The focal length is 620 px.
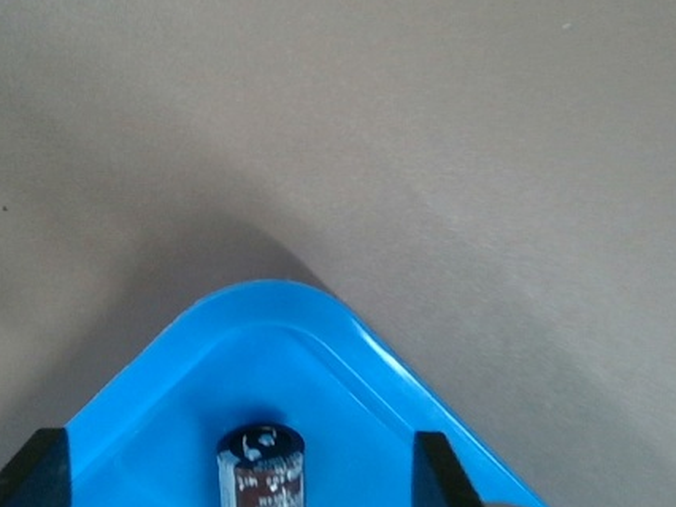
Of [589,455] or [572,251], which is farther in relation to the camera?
[589,455]

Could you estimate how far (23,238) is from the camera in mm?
197

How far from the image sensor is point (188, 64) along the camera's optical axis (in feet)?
0.63

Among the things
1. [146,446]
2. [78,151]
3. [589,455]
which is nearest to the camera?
[78,151]

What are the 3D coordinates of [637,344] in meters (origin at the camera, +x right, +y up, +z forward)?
(0.109, -0.033, 0.237)

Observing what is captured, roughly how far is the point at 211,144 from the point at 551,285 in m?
0.13

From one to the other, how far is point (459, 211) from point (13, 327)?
0.16 metres

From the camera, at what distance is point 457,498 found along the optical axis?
12.3cm

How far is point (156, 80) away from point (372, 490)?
0.550 ft

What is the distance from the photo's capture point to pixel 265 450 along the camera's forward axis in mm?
206

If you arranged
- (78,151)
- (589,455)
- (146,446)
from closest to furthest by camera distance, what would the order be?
(78,151) < (146,446) < (589,455)

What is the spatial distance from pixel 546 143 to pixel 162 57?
13.1 cm

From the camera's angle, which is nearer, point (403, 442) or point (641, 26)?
point (641, 26)

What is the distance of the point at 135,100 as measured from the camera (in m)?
0.19

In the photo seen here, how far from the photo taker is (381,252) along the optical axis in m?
0.21

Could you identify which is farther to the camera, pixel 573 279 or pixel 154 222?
pixel 573 279

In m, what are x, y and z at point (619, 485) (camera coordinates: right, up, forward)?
(0.108, -0.090, 0.251)

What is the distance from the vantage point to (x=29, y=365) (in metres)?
0.21

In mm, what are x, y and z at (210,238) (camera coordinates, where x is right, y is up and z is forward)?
(-44, 5, 206)

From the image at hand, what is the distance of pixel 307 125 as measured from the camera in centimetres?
20.1

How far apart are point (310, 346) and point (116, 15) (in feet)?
0.42

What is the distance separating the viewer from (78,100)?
189mm

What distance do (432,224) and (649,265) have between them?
3.20 inches
